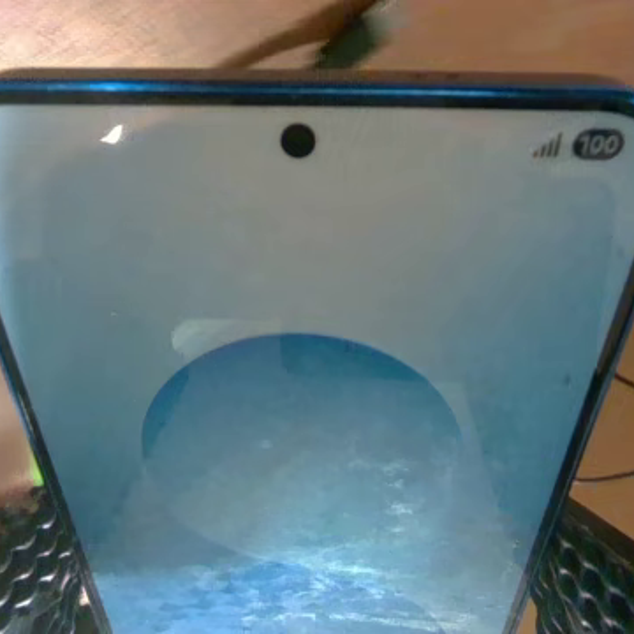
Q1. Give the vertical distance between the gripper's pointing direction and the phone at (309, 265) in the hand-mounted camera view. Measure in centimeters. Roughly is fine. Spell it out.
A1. Up five centimetres.

